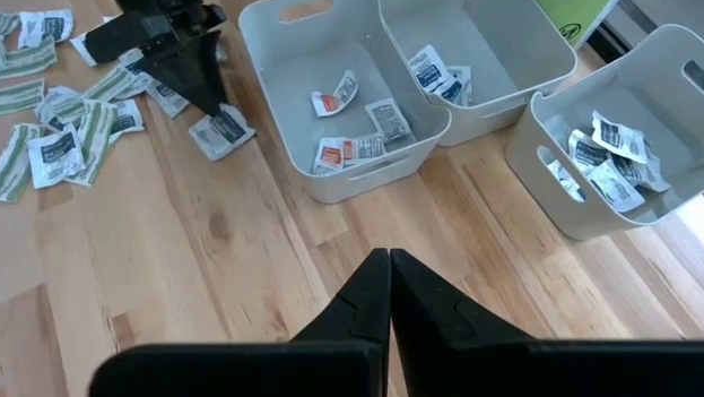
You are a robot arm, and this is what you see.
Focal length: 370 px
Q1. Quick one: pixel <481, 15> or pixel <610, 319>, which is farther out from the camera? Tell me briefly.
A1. My answer is pixel <481, 15>.

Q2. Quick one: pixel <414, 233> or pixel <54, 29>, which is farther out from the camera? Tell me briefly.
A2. My answer is pixel <54, 29>.

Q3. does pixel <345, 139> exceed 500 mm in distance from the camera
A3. no

